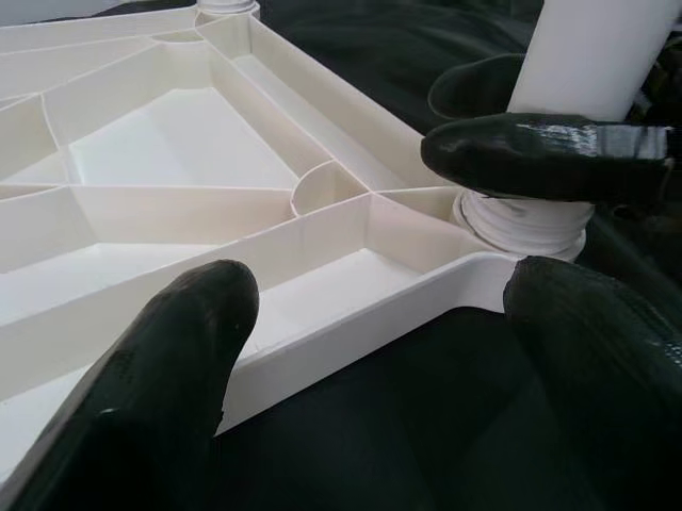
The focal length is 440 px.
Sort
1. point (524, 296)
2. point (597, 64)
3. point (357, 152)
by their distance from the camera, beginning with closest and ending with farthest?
point (524, 296) < point (597, 64) < point (357, 152)

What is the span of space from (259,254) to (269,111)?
12.4cm

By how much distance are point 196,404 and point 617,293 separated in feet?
0.23

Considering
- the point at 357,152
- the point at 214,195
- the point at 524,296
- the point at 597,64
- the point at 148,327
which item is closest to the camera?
the point at 148,327

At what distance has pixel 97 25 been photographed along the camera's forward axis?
0.31m

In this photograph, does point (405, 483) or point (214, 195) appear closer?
point (405, 483)

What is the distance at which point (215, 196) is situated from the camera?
17.5 cm

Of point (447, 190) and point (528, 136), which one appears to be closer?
point (528, 136)

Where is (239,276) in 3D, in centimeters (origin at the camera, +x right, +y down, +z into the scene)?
(-2.3, 0.5, 9.4)

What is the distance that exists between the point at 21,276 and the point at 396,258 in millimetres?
155

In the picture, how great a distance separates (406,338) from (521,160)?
0.279ft

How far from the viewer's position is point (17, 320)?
4.82 inches

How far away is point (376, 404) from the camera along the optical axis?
15.7cm

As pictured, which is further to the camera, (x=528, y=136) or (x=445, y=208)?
(x=445, y=208)

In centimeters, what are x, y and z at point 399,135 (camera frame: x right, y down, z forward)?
(2.8, -6.4, 23.4)

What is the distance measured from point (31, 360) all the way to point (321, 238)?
0.338 ft

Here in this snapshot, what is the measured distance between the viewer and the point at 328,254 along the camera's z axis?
0.18m

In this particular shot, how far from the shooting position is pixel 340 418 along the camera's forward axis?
15.3cm

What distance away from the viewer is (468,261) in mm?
156

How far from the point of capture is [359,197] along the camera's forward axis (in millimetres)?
170

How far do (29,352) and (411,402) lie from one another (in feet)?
0.41

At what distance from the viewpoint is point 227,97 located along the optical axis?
297 millimetres

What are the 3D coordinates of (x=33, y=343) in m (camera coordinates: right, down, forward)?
(-0.094, 0.027, 0.129)
